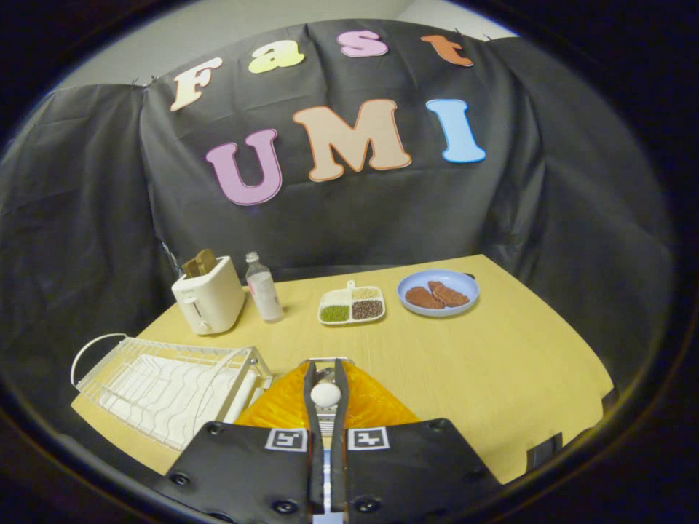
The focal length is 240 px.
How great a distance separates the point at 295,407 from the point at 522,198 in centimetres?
94.3

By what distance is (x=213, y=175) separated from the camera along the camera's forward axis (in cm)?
73.2

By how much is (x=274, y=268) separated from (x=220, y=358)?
50.5 cm

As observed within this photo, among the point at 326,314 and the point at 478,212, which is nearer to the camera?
the point at 326,314

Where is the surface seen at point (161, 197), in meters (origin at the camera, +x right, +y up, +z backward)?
(-0.795, 0.334, -0.753)

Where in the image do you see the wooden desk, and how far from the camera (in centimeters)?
(497, 364), 31.2 centimeters

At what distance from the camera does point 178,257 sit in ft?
2.826

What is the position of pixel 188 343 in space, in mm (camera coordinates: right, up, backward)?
(-397, -232, -461)

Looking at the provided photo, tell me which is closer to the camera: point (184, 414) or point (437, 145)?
point (184, 414)

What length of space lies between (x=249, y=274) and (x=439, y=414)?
0.470m

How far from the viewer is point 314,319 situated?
1.716 ft

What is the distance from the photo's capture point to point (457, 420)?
0.232m

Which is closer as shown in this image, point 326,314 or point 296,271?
point 326,314

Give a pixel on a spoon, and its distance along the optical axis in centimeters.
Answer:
[325, 393], 9.6 centimeters

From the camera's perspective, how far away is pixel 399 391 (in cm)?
30.7

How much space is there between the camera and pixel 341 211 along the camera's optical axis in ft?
2.500

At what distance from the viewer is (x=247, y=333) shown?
0.491m

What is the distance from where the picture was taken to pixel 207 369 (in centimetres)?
35.9

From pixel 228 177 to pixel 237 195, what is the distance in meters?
0.087
